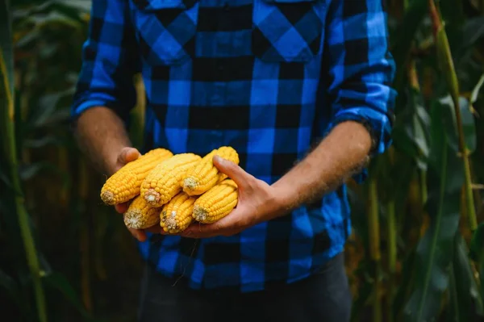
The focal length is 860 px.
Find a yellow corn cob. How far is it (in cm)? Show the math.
Pixel: (131, 177)
Edge pixels: (102, 201), (166, 149)
Apparent span = √((166 − 102)² + (201 − 149)²) = 82 px
True span ≈ 13.4 cm
Depth = focal length × true span / apparent span = 860 × 13.4 / 82 = 140.5 cm
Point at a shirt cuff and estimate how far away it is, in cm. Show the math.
Pixel: (371, 125)
Edge pixels: (338, 111), (390, 137)
Apparent span = √((390 − 338)² + (137 − 111)²) = 58 px
True span ≈ 10.7 cm
Depth = focal length × true span / apparent span = 860 × 10.7 / 58 = 158.7 cm
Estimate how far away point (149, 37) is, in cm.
170.4
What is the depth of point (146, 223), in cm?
138.6
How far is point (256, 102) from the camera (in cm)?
165.3
